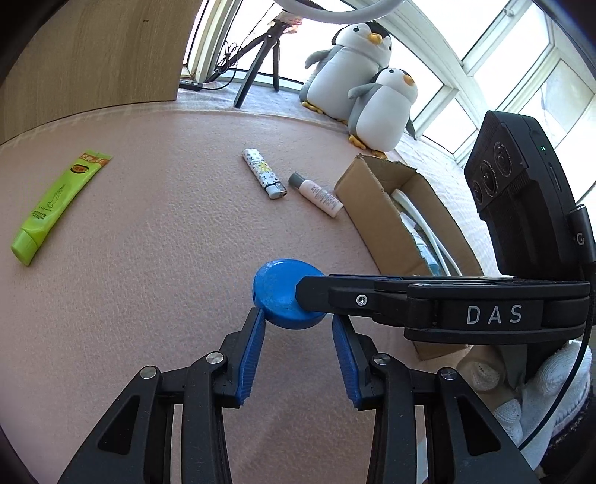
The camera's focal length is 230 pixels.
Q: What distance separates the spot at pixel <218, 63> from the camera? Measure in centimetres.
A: 32.5 cm
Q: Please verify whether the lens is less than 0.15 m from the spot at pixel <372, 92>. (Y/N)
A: N
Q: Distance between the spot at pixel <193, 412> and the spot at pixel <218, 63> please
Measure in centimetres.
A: 53.0 cm
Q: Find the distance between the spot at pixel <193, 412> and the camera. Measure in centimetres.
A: 4.9 cm
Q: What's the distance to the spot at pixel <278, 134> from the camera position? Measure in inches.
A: 13.0 in
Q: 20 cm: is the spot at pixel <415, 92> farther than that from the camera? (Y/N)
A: Y
